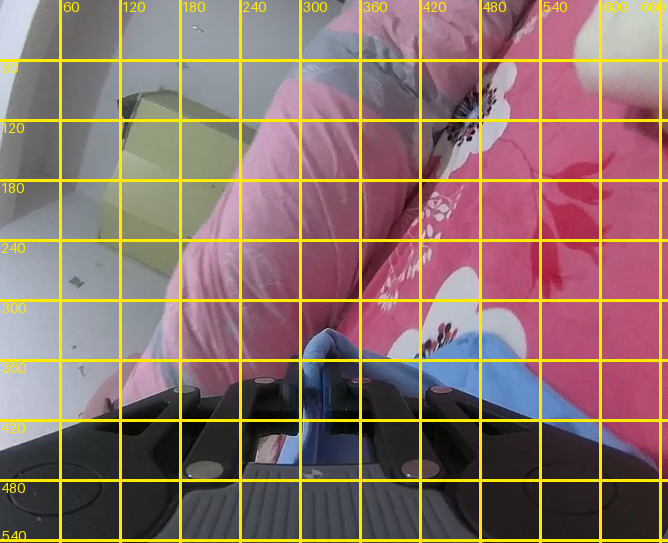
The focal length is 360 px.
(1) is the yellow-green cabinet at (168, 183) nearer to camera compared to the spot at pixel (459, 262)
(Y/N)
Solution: N
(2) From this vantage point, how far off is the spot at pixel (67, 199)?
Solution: 2.36 meters
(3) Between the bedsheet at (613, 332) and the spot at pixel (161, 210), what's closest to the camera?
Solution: the bedsheet at (613, 332)
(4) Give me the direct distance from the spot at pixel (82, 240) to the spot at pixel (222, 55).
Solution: 1.58 meters
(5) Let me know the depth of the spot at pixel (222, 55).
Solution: 2.01 meters
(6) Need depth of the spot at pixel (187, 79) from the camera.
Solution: 2.08 meters
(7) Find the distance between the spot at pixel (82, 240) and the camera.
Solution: 2.15 meters
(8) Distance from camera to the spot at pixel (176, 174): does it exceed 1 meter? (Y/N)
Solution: Y
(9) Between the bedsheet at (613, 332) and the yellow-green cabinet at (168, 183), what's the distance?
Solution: 2.23 meters
